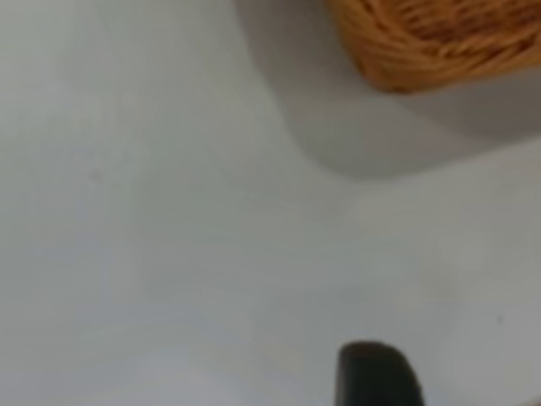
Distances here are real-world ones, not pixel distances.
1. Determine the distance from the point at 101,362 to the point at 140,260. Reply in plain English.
Best guess: 0.045 m.
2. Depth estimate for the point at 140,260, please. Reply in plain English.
Close to 0.436 m.
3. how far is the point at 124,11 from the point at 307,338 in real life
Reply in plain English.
I get 0.167 m.
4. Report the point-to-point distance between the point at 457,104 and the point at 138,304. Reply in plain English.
Around 0.172 m.
